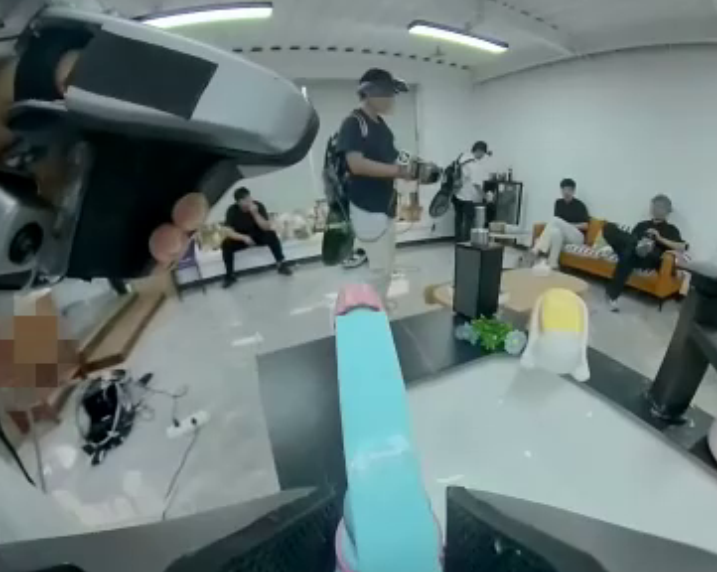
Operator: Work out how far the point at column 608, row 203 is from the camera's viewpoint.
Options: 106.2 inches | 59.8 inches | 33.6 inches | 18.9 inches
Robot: 106.2 inches
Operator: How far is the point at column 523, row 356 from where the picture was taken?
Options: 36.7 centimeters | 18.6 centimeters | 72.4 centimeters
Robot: 36.7 centimeters
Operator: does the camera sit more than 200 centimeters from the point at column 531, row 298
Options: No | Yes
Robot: No
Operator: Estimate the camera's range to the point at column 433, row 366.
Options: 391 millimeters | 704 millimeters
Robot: 391 millimeters
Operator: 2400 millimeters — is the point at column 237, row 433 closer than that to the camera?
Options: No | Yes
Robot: Yes
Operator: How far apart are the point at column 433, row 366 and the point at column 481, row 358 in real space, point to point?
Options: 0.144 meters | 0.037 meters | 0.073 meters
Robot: 0.073 meters
